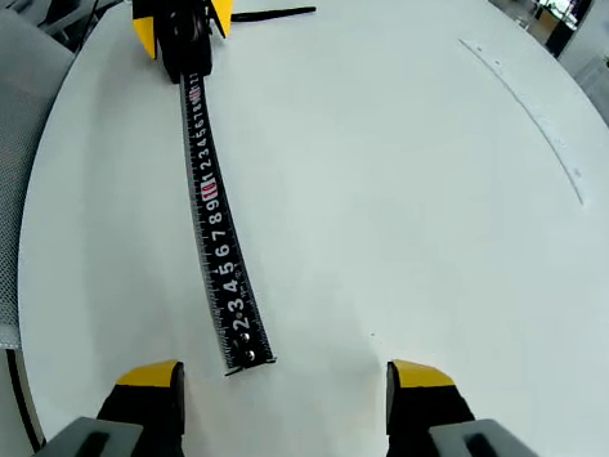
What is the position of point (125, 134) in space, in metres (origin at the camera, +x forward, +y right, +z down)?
(0.181, -0.147, -0.080)

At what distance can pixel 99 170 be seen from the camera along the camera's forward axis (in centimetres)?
16.7

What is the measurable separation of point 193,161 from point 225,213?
47 millimetres

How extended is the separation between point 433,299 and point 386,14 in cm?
38.6

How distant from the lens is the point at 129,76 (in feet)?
0.698

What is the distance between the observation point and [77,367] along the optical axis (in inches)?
4.43

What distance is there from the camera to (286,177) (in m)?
0.171

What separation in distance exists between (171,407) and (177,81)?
247 mm

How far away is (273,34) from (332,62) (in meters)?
0.084

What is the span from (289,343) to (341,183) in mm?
102

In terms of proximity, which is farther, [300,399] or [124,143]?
[124,143]

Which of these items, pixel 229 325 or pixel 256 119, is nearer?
pixel 229 325

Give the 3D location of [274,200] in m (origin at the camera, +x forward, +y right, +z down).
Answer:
(0.165, -0.018, -0.017)

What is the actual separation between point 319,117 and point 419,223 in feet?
0.343

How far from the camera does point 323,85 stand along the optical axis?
0.209 metres

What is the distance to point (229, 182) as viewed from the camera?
16.8 cm

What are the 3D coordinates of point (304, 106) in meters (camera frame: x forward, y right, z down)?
(0.197, 0.001, -0.095)

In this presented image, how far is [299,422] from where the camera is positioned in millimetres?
118

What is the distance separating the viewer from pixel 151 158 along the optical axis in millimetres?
172

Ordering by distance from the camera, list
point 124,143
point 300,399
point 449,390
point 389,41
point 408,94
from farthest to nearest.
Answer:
point 389,41, point 408,94, point 124,143, point 300,399, point 449,390

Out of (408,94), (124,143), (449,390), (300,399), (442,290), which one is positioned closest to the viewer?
(449,390)

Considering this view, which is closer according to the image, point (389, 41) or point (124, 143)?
point (124, 143)

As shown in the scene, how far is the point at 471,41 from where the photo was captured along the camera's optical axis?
0.987 ft
